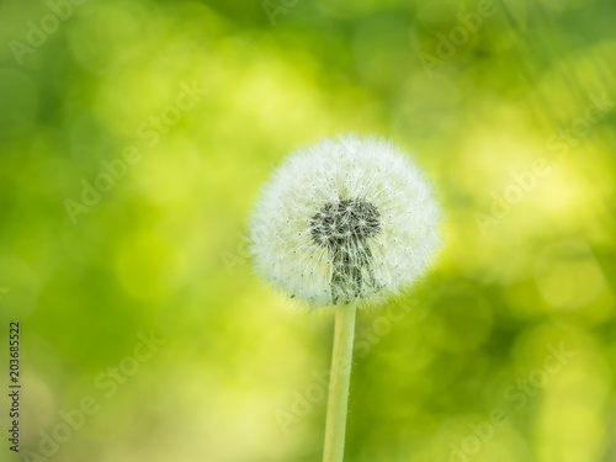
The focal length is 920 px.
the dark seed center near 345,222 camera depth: 0.21 metres
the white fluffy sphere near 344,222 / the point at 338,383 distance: 0.04 metres
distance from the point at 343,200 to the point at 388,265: 0.02 metres
